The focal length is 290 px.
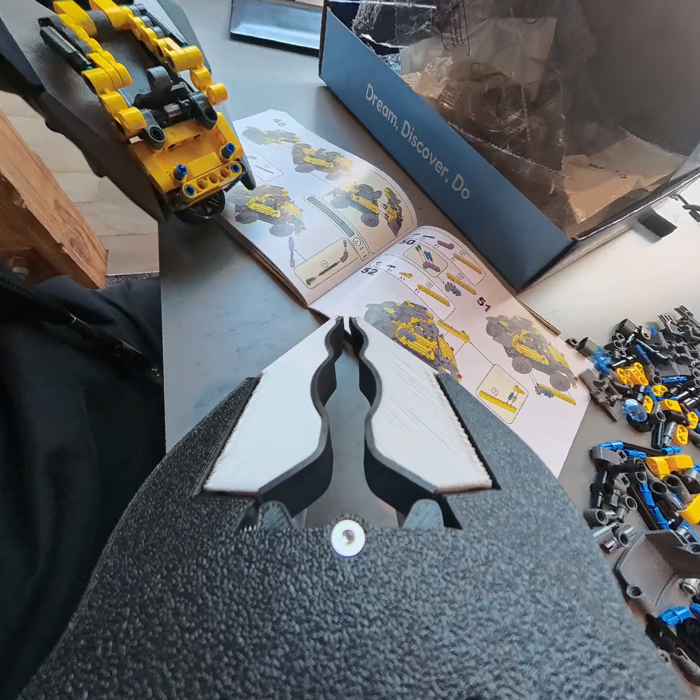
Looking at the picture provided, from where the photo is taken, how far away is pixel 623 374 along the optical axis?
220 millimetres

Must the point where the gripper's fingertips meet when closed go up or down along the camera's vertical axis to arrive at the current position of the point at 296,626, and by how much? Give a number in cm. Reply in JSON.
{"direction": "down", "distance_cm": 5.3}

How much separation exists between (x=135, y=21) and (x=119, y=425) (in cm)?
20.6

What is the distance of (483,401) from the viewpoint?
0.189 m

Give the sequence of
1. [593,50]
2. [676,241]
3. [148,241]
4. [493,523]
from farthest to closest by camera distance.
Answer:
[148,241] → [676,241] → [593,50] → [493,523]

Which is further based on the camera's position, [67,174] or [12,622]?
[67,174]

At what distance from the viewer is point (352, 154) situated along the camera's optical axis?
10.03 inches

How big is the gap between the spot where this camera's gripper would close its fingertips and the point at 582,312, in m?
0.216

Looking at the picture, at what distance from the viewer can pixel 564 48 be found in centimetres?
24.3

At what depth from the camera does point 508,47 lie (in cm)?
24.5

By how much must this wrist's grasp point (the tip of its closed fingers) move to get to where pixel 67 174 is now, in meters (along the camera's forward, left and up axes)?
(0.898, 1.008, 0.613)

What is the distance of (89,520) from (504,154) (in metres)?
0.320

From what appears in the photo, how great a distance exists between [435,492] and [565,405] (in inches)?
7.39

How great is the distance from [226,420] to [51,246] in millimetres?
953

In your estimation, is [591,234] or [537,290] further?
[537,290]

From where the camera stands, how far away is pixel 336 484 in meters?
0.152

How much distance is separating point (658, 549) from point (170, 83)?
1.162 feet

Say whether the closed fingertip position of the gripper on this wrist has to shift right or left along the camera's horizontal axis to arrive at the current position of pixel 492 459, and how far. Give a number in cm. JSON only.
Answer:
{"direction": "right", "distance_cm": 3.4}

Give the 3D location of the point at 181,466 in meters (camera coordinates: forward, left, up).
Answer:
(0.068, 0.039, -0.027)

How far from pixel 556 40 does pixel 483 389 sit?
295 mm

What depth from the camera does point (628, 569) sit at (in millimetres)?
159

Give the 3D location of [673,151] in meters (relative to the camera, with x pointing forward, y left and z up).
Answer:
(0.221, -0.244, 0.149)

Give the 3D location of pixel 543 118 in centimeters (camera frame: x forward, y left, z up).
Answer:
(23.6, -15.5, 18.6)

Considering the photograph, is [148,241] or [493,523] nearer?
[493,523]

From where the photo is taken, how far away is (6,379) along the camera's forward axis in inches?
5.57

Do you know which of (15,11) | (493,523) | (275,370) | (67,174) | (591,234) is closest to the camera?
(493,523)

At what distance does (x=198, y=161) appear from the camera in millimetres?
163
